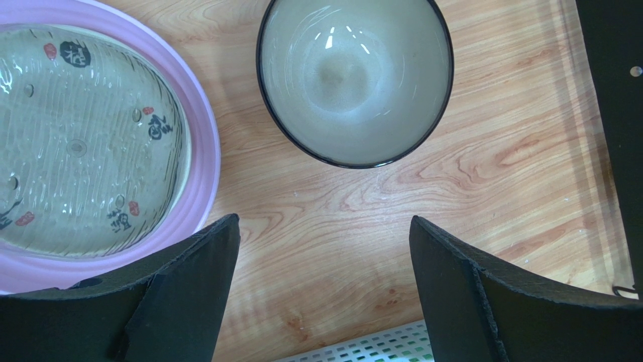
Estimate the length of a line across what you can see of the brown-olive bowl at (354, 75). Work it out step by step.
Physical size: about 12.2 cm
Opposite edges: (258, 84), (452, 84)
Apparent size = 452 - 258 = 194 px
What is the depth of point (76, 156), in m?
0.225
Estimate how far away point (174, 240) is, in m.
0.233
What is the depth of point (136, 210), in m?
0.235
